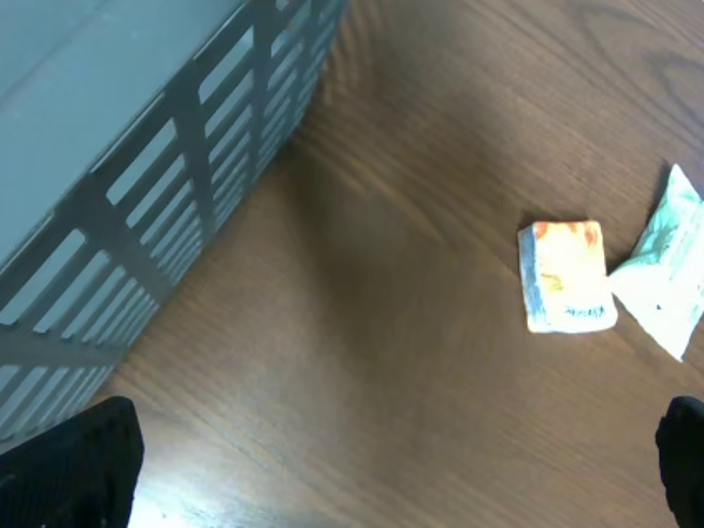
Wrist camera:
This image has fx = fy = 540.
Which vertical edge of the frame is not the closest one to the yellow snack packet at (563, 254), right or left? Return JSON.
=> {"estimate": "left"}
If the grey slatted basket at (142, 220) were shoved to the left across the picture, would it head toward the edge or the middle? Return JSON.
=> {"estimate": "the edge"}
